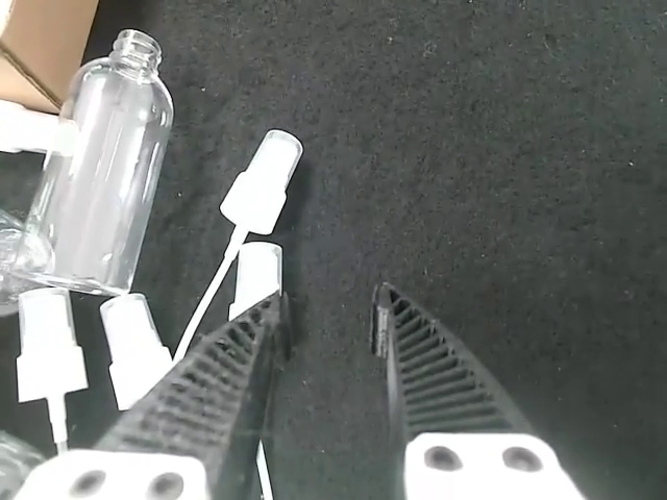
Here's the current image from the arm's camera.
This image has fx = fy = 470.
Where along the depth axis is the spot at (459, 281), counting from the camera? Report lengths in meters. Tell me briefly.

Measured from the camera, the spot at (459, 281) is 0.191 m away.

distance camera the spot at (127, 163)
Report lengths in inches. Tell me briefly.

Measured from the camera, the spot at (127, 163) is 7.3 in away.

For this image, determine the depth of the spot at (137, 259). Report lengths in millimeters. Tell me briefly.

The estimated depth of the spot at (137, 259) from the camera is 194 mm.

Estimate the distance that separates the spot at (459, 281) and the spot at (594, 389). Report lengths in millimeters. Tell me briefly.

Going straight from the spot at (459, 281) to the spot at (594, 389) covers 63 mm.

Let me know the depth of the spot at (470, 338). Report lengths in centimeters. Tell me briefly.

Seen from the camera, the spot at (470, 338) lies at a depth of 18.6 cm.

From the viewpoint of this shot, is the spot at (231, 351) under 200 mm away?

yes

